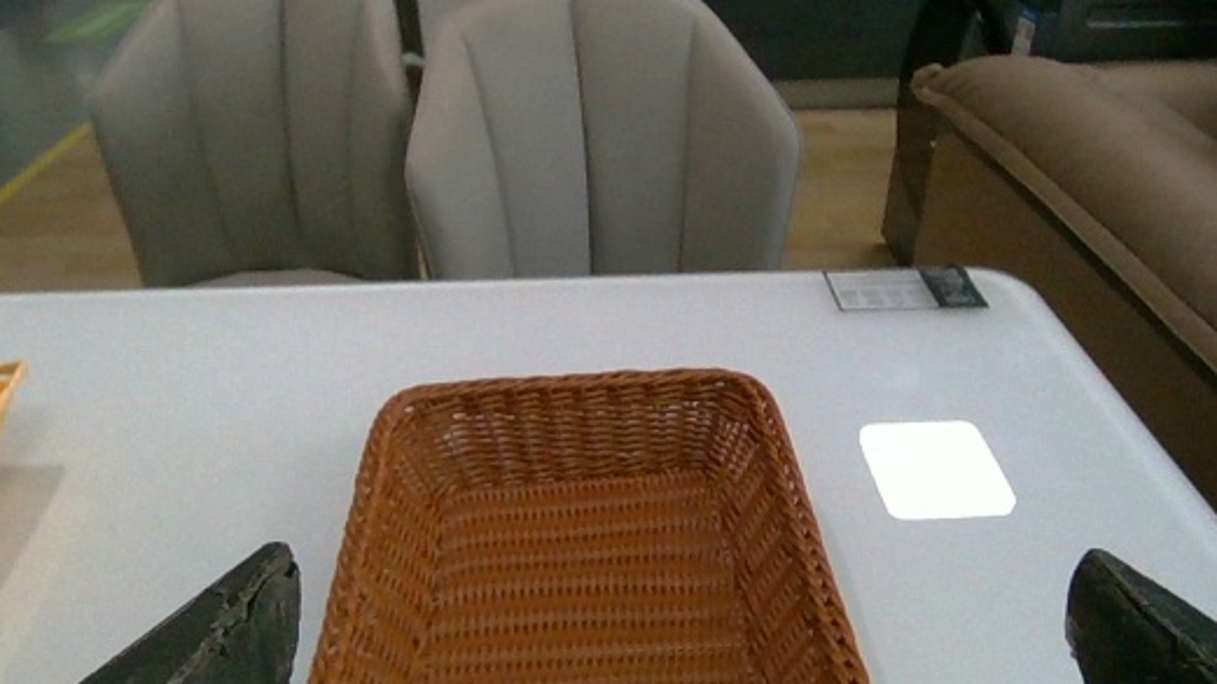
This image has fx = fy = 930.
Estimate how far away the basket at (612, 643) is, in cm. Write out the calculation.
Actual span: about 24.1 cm
Edges: (321, 643), (853, 643)
Span in pixels = 853 - 321 = 532 px
Distance from the camera = focal length * actual span / span in pixels = 930 * 24.1 / 532 = 42.1 cm
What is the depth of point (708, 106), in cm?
111.8
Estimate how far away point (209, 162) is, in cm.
139.8
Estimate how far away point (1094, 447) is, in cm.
66.2
